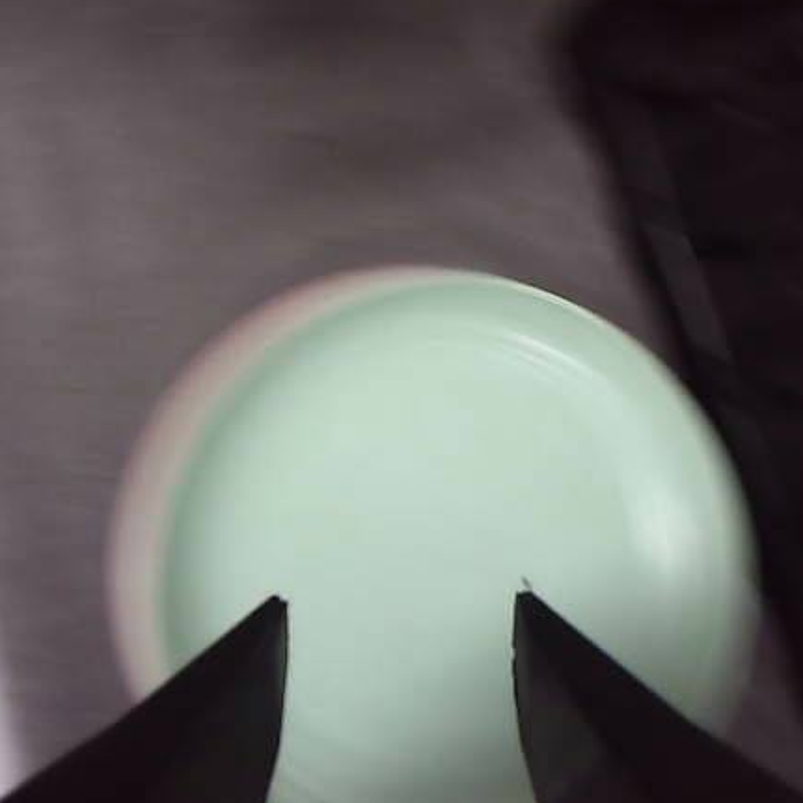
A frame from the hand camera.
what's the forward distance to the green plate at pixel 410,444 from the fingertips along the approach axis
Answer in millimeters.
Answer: 185 mm.
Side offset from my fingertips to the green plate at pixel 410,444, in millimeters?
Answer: 4 mm to the right.
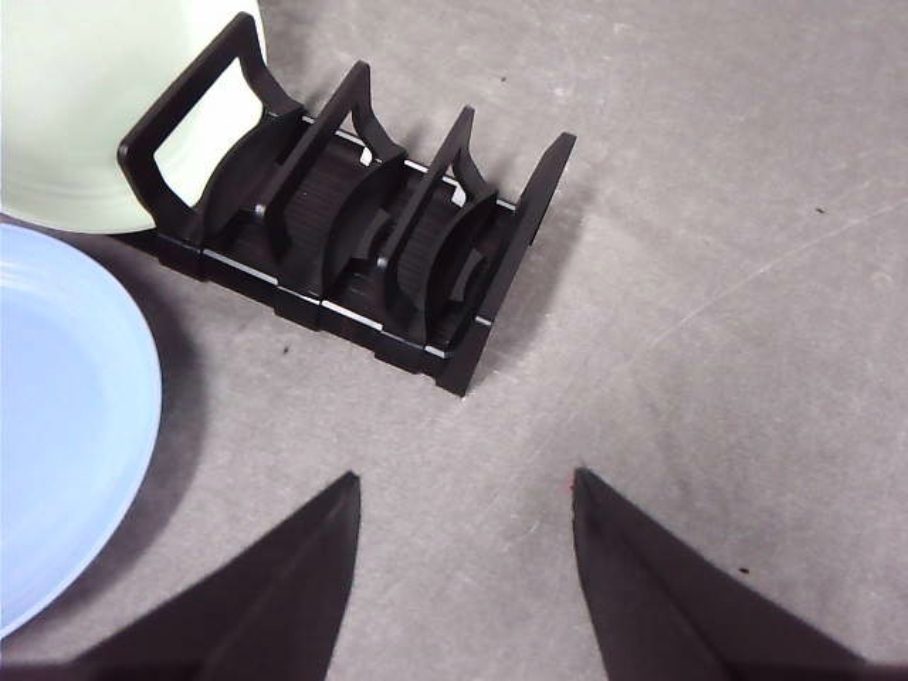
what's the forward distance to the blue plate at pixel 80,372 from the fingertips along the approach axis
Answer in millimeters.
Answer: 170 mm.
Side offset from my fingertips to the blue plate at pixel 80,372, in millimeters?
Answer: 180 mm to the left.
